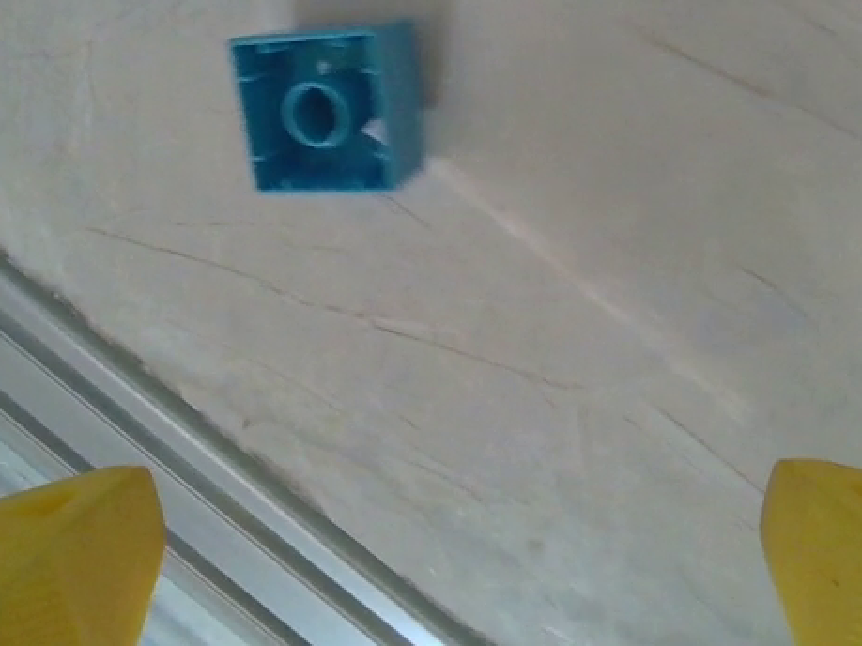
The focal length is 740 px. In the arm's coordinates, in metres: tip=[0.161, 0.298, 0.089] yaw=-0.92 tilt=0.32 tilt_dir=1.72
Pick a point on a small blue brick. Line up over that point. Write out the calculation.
Small blue brick: at (322, 109)
Spot straight below the gripper: (556, 279)
Error right in the picture: about -0.046 m
Error up in the picture: about 0.039 m
Picture right, in the arm's axes = (cos(yaw), sin(yaw)) = (cos(-0.92), sin(-0.92)) = (0.606, -0.796)
Picture up, in the arm's axes = (-sin(yaw), cos(yaw)) = (0.796, 0.606)
Move = error right * picture right + error up * picture up = -0.046 * (0.606, -0.796) + 0.039 * (0.796, 0.606) = (0.003, 0.060) m
Target = tip + move = (0.161, 0.298) + (0.003, 0.060) = (0.164, 0.358) m
Distance to move = sqrt(0.003^2 + 0.060^2) = 0.060 m
Lined up before moving (within 0.02 m)? 0.060 >= 0.02, so no
